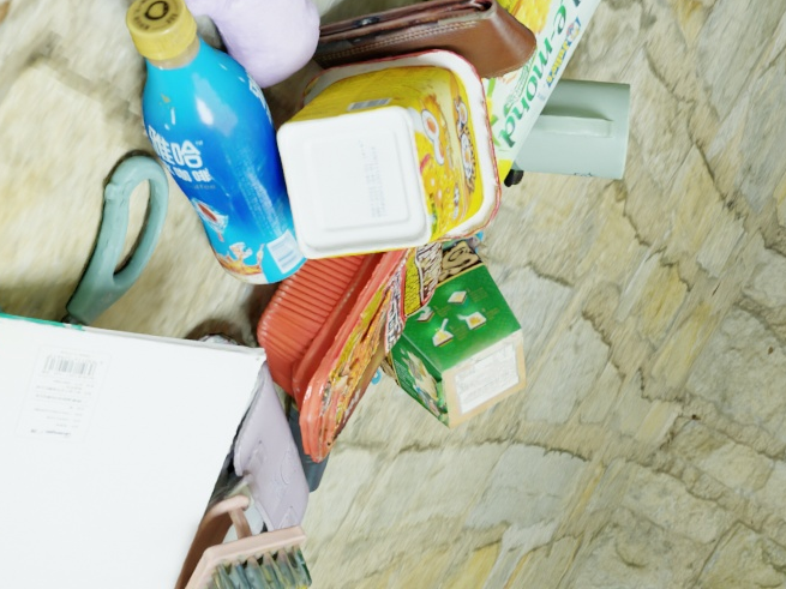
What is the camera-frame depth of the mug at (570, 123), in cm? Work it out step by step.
Opposite edges: (515, 159), (626, 158)
Actual size parallel to the image plane ≈ 9.3 cm
Apparent size = √((626 − 515)² + (159 − 158)²) = 111 px
Focal length ≈ 1100 px
Depth = focal length × actual size / apparent size = 1100 × 9.3 / 111 = 92.2 cm
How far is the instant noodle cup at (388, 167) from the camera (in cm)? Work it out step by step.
Opposite edges: (282, 174), (491, 136)
Actual size parallel to the image plane ≈ 12.2 cm
Apparent size = √((491 − 282)² + (174 − 136)²) = 212 px
Depth = focal length × actual size / apparent size = 1100 × 12.2 / 212 = 63.3 cm
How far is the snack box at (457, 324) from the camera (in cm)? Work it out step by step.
Opposite edges: (444, 247), (517, 391)
Actual size parallel to the image plane ≈ 13.6 cm
Apparent size = √((517 − 444)² + (391 − 247)²) = 161 px
Depth = focal length × actual size / apparent size = 1100 × 13.6 / 161 = 92.9 cm
